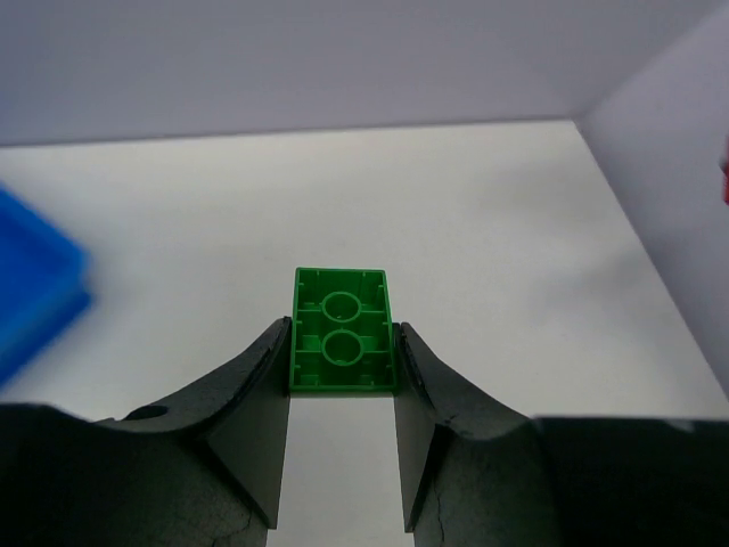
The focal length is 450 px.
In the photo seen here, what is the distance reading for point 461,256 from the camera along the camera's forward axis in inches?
21.39

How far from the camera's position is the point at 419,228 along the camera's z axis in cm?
53.4

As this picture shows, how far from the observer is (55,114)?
1.212ft

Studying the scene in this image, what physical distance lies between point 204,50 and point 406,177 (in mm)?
273

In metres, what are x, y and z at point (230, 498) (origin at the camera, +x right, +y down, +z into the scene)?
(-0.022, 0.038, 0.075)

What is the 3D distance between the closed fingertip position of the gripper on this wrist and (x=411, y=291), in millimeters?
350

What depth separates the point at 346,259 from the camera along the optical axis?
476 mm

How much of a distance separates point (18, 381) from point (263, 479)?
0.324m

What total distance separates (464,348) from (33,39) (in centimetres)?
45.9

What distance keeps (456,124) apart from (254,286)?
0.386 metres

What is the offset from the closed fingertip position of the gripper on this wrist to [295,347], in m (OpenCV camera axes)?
(-0.015, 0.004, -0.014)

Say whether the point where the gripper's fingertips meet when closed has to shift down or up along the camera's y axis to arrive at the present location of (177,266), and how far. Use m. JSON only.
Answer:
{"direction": "up", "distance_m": 0.027}

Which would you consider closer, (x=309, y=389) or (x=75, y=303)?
(x=309, y=389)

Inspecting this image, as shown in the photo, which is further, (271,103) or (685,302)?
(685,302)

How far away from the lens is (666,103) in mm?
682

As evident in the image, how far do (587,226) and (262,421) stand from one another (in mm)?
687

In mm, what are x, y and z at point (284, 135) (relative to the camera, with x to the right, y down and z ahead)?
(-89, -160, 505)

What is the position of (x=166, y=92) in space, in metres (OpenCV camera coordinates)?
(-0.173, -0.162, 0.391)

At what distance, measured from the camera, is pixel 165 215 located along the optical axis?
1.360 ft

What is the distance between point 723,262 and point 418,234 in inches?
19.53

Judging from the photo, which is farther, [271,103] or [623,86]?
[623,86]

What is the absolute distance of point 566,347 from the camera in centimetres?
55.9

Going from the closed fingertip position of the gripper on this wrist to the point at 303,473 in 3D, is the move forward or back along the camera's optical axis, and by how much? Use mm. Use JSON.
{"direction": "forward", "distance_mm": 230}

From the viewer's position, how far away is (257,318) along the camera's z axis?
1.358ft

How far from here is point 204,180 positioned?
444 millimetres

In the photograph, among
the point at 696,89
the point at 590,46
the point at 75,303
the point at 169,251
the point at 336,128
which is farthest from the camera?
the point at 696,89

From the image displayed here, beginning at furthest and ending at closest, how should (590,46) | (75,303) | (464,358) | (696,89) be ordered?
1. (696,89)
2. (590,46)
3. (464,358)
4. (75,303)
